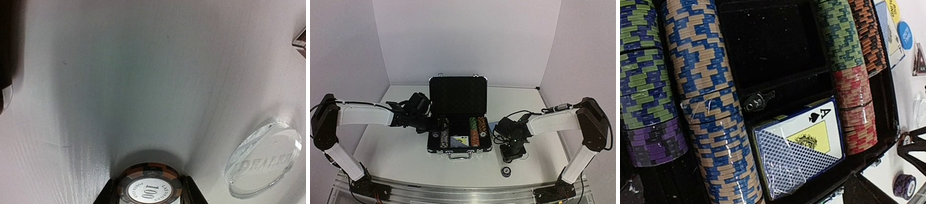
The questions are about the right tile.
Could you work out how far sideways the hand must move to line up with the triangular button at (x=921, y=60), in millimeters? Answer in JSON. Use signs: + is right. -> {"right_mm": 327}
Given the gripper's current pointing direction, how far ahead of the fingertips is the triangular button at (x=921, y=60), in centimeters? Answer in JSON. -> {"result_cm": 26.8}
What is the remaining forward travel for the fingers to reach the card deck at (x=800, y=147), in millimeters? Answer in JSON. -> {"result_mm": 84}
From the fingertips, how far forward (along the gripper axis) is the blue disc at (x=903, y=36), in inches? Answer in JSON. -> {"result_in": 10.5}
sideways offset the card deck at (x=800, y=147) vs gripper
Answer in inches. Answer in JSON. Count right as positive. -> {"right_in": 1.9}
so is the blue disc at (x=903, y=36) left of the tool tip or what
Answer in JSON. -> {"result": false}
